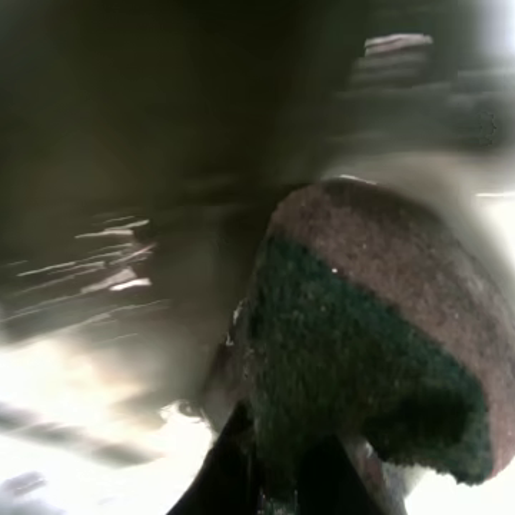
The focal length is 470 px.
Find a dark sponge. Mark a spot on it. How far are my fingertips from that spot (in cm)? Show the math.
Where the fingertips would meet: at (271, 423), depth ≈ 9.5 cm
Dark sponge: at (381, 351), depth ≈ 7.3 cm
Ahead = object depth - fingertip depth = 7.3 - 9.5 = -2.2 cm
Right of the fingertips ≈ 1.7 cm
Down from the fingertips ≈ -1.9 cm
Straight-line distance = sqrt(ahead^2 + right^2 + down^2) = sqrt((-2.2)^2 + 1.7^2 + (-1.9)^2) = 3.4 cm
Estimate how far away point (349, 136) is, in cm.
6.9
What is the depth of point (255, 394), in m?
0.072
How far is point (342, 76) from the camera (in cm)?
6.4
